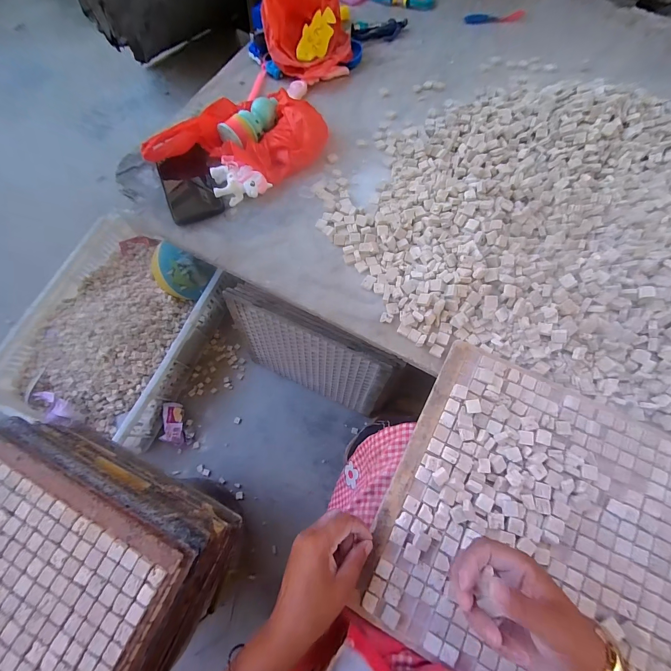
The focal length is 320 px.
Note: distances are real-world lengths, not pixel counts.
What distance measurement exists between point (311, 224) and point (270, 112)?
8.75 inches

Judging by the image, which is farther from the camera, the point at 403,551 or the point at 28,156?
the point at 28,156

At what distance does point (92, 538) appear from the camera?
348 millimetres

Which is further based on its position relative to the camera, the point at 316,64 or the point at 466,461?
the point at 316,64

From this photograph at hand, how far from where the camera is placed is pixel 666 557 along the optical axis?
0.323 m

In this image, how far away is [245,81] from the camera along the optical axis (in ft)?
2.049

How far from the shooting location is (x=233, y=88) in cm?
62.2

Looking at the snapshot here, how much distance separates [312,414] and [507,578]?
2.085 feet

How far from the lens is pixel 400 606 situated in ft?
1.071

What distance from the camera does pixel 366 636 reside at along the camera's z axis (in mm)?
313

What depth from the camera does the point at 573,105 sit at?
49.7cm

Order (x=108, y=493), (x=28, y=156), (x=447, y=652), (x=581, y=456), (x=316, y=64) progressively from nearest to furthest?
(x=447, y=652), (x=581, y=456), (x=108, y=493), (x=316, y=64), (x=28, y=156)

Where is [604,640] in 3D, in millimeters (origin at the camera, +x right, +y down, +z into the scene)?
(204, 231, 239)

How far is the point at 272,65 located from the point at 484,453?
75.7 centimetres

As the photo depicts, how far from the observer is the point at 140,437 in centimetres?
82.3

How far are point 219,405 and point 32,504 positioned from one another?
553 mm

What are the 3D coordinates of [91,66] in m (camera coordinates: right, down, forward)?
(-1.053, -1.162, 1.364)

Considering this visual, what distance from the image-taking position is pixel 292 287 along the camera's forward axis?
45.0cm

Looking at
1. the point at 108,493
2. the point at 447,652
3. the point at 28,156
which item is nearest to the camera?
the point at 447,652

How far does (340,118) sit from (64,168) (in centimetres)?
142.2

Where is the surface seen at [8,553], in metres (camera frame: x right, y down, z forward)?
(-0.355, 0.237, 0.342)

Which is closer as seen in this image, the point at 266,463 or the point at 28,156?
the point at 266,463

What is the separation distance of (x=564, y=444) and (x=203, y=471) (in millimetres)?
811
